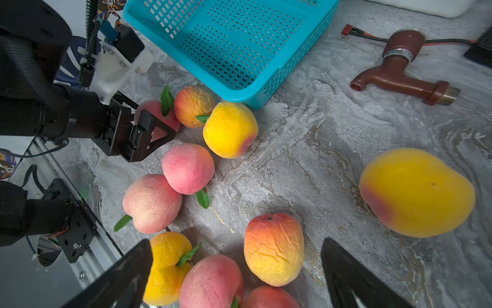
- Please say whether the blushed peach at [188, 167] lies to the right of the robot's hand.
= no
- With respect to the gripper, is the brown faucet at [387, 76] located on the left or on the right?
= right
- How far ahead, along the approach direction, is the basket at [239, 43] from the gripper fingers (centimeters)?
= 34.3
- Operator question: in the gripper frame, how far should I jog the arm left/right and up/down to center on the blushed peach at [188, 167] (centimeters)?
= 6.9 left / 3.6 down
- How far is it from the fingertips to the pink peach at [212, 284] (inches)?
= 5.0
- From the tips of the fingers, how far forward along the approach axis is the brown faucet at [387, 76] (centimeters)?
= 18.5
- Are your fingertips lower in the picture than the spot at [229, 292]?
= no
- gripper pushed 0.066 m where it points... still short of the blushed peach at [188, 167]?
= yes
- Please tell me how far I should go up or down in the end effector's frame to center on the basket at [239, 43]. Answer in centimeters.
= 11.4 up
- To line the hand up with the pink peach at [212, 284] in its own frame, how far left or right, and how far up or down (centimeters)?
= 2.9 left / 11.7 down
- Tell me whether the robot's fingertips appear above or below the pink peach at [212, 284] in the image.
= above
